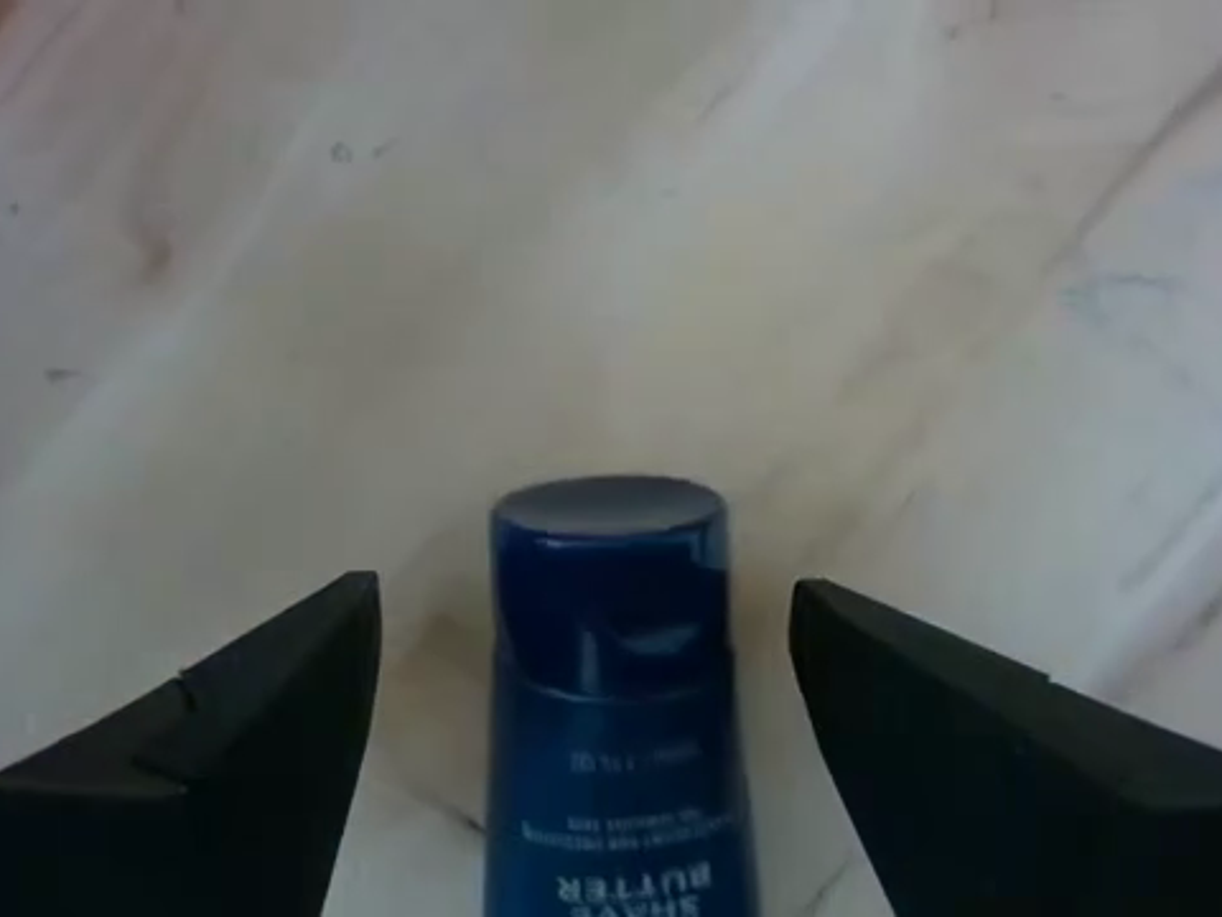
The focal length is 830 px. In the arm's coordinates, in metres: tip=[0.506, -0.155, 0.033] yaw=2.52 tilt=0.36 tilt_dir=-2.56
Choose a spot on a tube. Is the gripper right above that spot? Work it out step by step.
Tube: pixel (602, 689)
Going straight down, the gripper lands at: (589, 611)
Offset right in the picture ~ -0.003 m
Offset up in the picture ~ -0.006 m
Picture right, in the arm's axes = (cos(yaw), sin(yaw)) = (cos(2.52), sin(2.52)) = (-0.813, 0.582)
Picture up, in the arm's axes = (-sin(yaw), cos(yaw)) = (-0.582, -0.813)
Move = offset right * picture right + offset up * picture up = -0.003 * (-0.813, 0.582) + (-0.006) * (-0.582, -0.813) = (0.006, 0.003) m
New position = tip + move = (0.506, -0.155) + (0.006, 0.003) = (0.512, -0.152) m
Length of the move = sqrt(0.006**2 + 0.003**2) = 0.007 m
Lined up (within 0.02 m)? 0.007 < 0.02, so yes
